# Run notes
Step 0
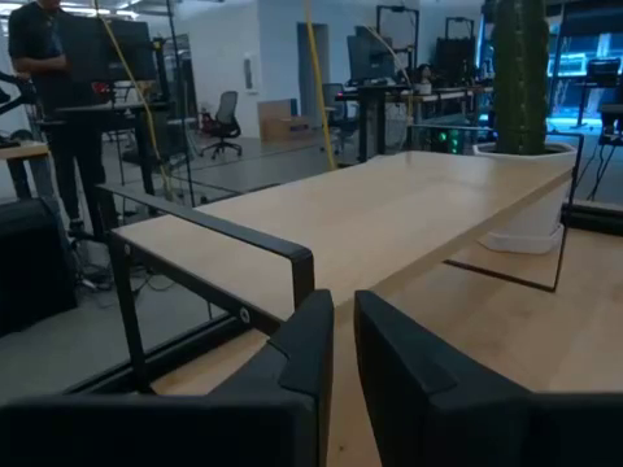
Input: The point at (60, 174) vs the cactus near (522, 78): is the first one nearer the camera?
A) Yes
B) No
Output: B
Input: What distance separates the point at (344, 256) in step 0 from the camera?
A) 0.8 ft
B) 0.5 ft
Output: A
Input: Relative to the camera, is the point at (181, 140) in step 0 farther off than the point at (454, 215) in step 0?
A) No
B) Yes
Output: B
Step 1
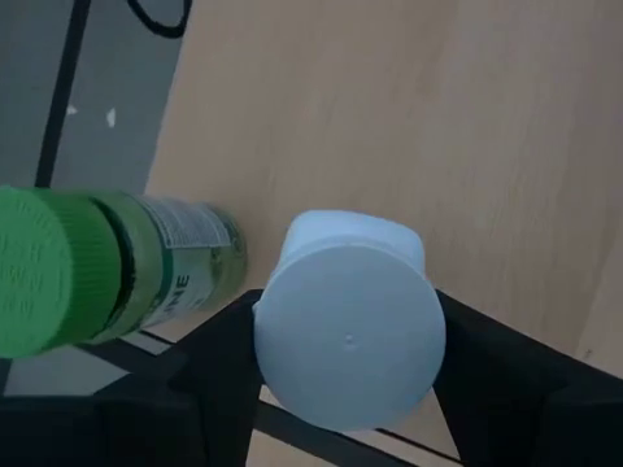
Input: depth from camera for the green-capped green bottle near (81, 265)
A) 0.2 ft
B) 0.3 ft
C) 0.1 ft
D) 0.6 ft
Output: B
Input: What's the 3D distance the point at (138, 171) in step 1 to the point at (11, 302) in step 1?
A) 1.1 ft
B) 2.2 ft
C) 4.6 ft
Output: C
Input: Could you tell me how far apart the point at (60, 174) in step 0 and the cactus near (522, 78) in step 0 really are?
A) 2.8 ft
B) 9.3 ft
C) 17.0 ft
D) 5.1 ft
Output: B
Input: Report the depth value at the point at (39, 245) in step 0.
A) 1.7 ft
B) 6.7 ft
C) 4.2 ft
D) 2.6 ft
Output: B
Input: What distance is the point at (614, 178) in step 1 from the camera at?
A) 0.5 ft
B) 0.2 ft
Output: A
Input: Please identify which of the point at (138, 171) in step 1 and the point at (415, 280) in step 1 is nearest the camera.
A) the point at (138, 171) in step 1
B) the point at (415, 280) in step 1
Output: B
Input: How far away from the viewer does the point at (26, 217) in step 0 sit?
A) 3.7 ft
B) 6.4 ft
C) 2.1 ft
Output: B
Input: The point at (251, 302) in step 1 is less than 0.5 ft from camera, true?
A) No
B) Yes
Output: B
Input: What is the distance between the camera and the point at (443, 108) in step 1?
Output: 0.5 ft
